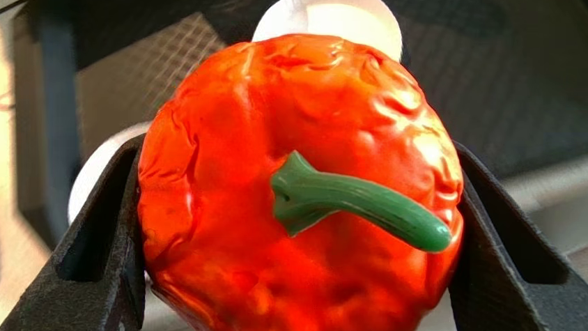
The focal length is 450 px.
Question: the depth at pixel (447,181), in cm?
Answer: 8.5cm

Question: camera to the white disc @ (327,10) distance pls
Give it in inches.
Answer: 13.5in

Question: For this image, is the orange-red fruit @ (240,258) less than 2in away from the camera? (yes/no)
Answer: no

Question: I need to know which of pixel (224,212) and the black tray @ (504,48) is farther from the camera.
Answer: the black tray @ (504,48)

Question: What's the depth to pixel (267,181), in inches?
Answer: 3.2in

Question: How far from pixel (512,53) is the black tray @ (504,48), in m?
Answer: 0.007m

